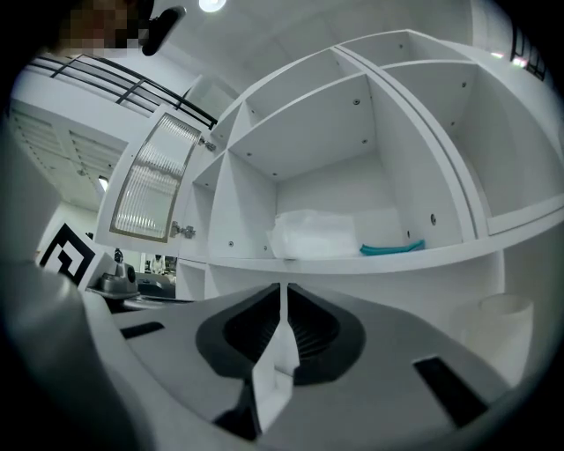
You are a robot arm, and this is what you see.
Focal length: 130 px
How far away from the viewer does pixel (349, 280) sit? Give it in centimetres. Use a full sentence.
From where the picture was taken, pixel (349, 280) is about 32.2 centimeters away.
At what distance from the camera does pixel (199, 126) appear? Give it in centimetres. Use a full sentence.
In this image, the depth of pixel (199, 126) is roughly 54.3 centimeters.
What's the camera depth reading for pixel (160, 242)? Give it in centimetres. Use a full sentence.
The z-distance from the camera to pixel (160, 242) is 37.8 centimeters.
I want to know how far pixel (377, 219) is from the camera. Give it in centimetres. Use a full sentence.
The distance between the camera and pixel (377, 219) comes out to 30.6 centimeters.
